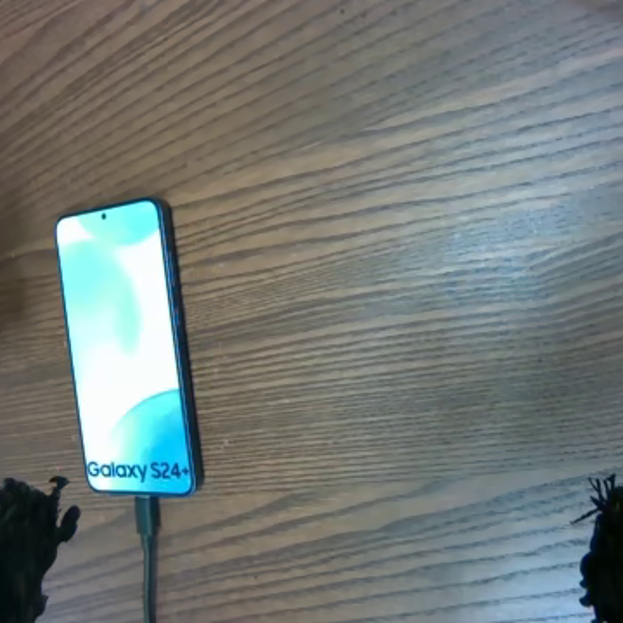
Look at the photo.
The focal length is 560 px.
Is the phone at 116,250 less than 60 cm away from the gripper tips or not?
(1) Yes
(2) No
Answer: (1) Yes
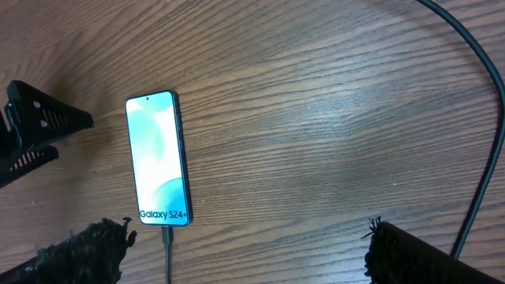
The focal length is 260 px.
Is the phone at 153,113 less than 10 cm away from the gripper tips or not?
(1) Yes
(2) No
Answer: (2) No
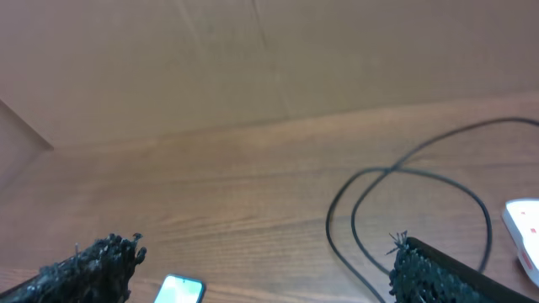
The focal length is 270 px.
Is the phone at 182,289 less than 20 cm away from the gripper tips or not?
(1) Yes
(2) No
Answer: (2) No
